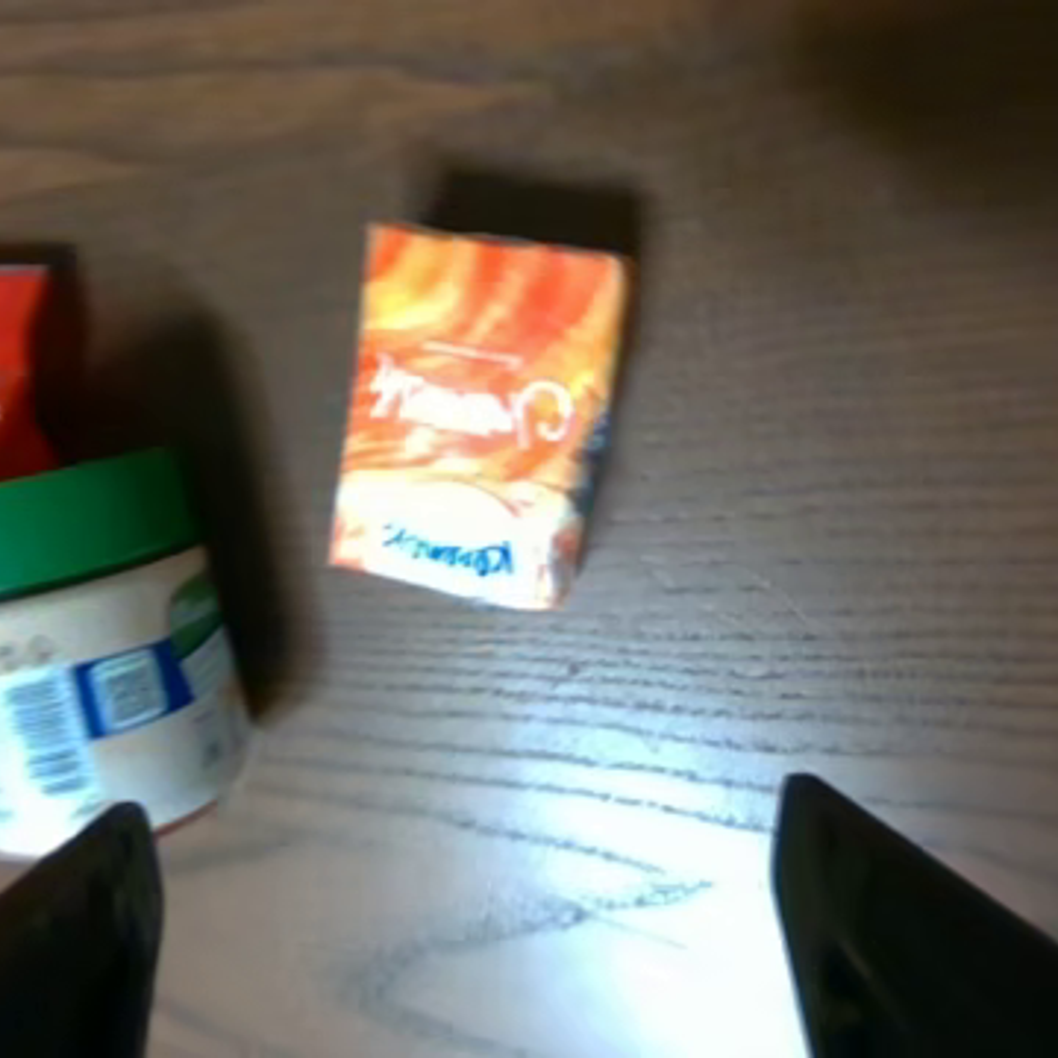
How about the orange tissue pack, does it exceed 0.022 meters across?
Yes
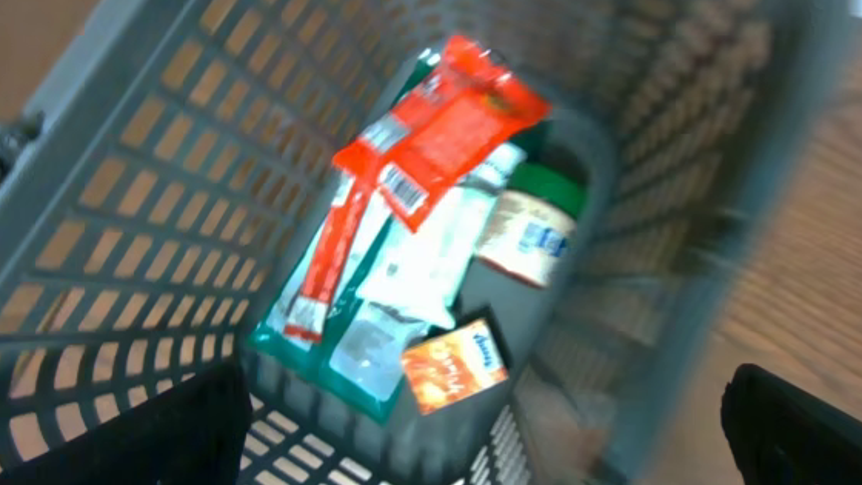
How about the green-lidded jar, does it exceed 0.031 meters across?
Yes
